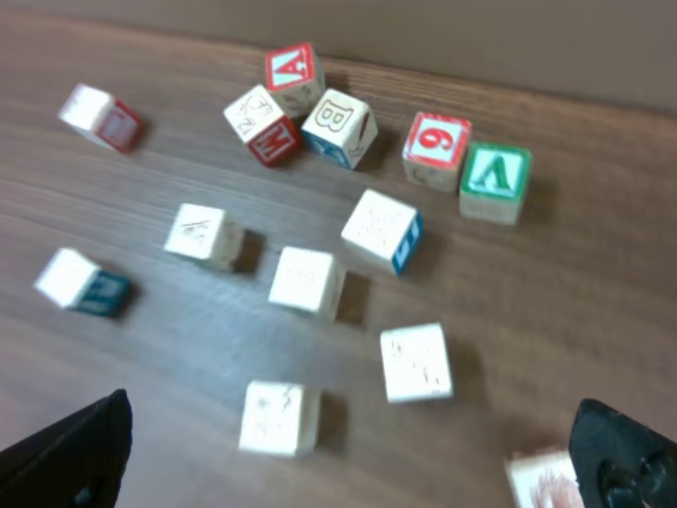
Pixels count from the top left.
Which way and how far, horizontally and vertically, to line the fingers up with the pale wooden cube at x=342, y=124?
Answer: Left 0.7 cm, then up 2.9 cm
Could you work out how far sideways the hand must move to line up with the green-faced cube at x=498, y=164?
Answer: Right 7.4 cm
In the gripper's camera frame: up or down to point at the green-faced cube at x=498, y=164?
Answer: Up
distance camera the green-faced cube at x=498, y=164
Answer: 23.3 cm
